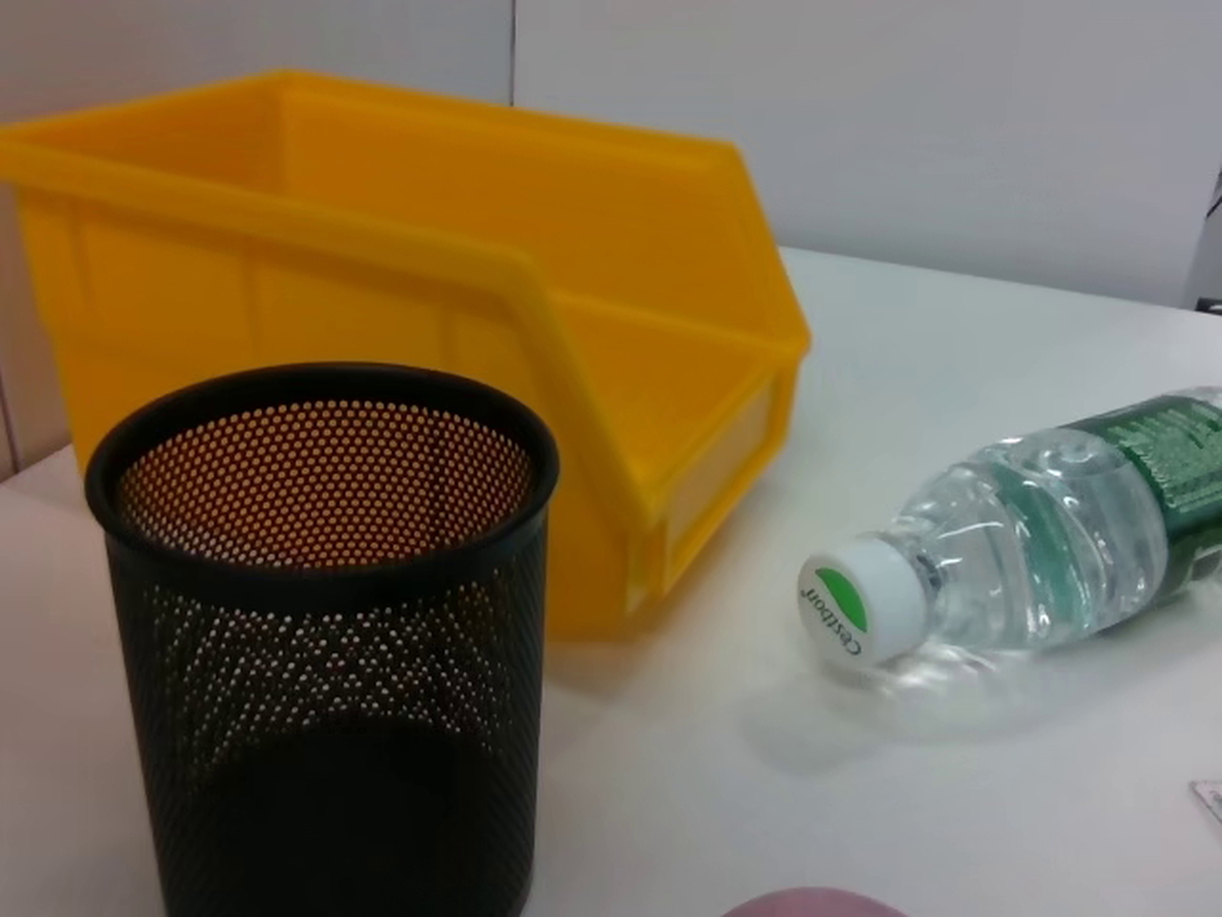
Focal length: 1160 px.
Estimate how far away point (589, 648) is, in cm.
33.8
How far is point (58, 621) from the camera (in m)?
0.335
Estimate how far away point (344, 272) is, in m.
0.296
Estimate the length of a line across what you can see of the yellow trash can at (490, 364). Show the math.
Real size ≈ 23.7 cm
Edges: (36, 288), (787, 414)
Size in the image = √((787 − 36)² + (414 − 288)²) = 761 px
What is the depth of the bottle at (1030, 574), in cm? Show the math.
Real size ≈ 6.0 cm
Edges: (995, 444), (1050, 647)
Size in the image = √((1050 − 995)² + (647 − 444)²) = 210 px
Depth = focal length × real size ÷ size in the image = 1160 × 6.0 ÷ 210 = 33.1 cm
